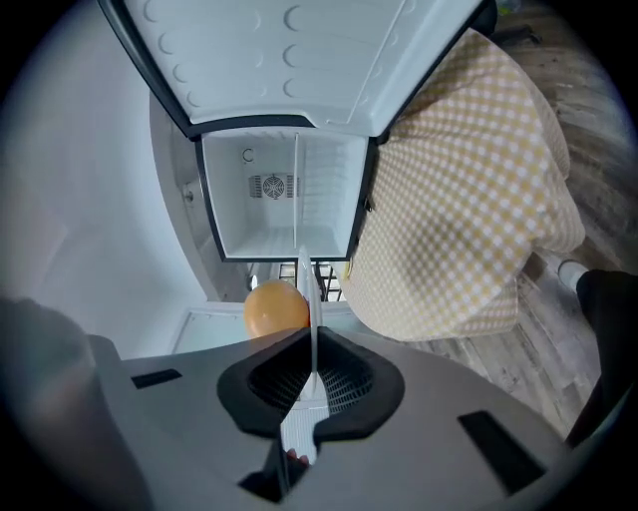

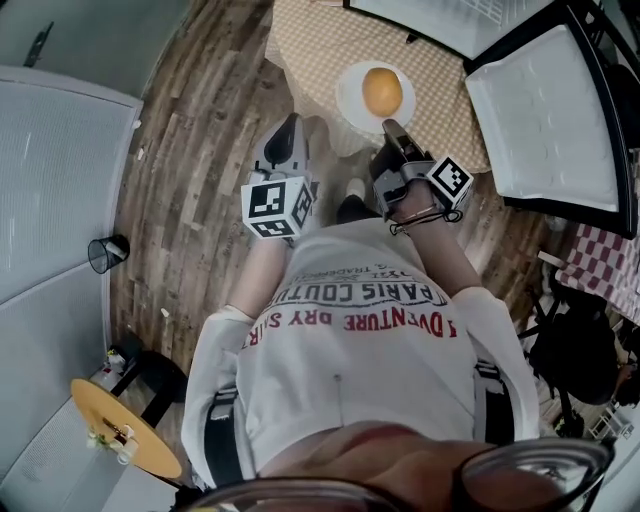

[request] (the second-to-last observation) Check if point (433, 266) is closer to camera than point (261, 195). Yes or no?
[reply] yes
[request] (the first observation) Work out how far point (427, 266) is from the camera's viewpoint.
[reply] roughly 0.240 m
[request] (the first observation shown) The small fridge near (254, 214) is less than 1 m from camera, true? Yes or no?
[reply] yes
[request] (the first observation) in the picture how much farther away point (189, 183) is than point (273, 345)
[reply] roughly 2.002 m
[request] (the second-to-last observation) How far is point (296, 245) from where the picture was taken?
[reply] roughly 0.543 m
